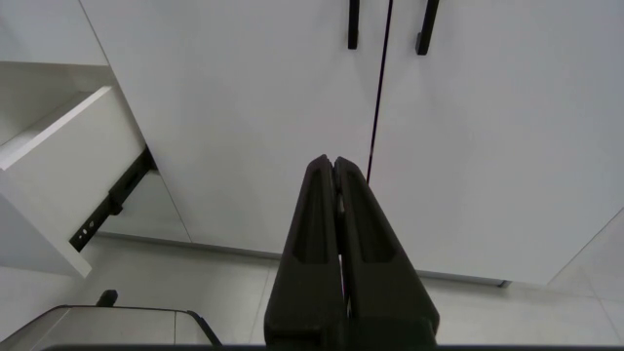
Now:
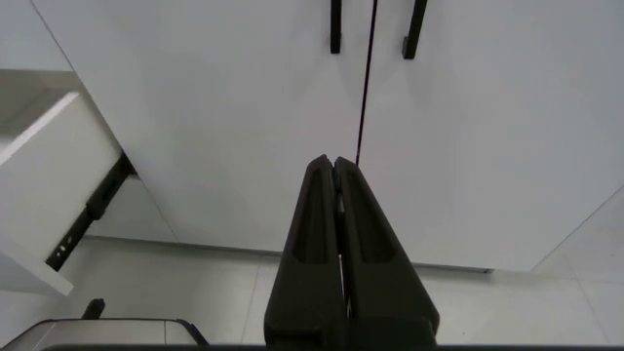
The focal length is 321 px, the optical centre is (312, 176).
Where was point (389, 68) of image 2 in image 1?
[403, 65]
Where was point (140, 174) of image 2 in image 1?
[161, 169]
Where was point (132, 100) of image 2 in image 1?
[159, 94]
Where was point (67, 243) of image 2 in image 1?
[89, 227]
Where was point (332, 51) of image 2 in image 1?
[350, 46]
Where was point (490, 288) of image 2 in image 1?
[506, 303]
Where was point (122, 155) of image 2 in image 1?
[145, 149]
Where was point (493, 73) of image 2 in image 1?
[504, 70]
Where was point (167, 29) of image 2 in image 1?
[197, 26]
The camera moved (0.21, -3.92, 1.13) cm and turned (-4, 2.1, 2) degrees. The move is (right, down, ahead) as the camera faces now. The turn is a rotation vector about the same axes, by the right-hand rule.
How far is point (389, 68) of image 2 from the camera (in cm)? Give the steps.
Same point in image 1: (403, 65)
Lens distortion: small
Corrected for the turn = (403, 65) rotated by (4, -2.1, -2) degrees = (388, 37)
Shift in y = 37 - 68 = -31 px
Pixels from centre = 37 - 176 = -139 px
Depth = (focal length * move down - pixels from centre * move ahead) / shift = (321 * (-3.92) - (-139) * 1.13) / (-31) = (-1258.32 - (-157.07)) / (-31) = -1101.25 / (-31) = 35.5 cm
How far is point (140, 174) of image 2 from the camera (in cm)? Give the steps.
Same point in image 1: (161, 169)
Lens distortion: small
Corrected for the turn = (161, 169) rotated by (4, -2.1, -2) degrees = (145, 152)
Shift in y = 152 - 174 = -22 px
Pixels from centre = 152 - 176 = -24 px
Depth = (focal length * move down - pixels from centre * move ahead) / shift = (321 * (-3.92) - (-24) * 1.13) / (-22) = (-1258.32 - (-27.12)) / (-22) = -1231.2 / (-22) = 56.0 cm
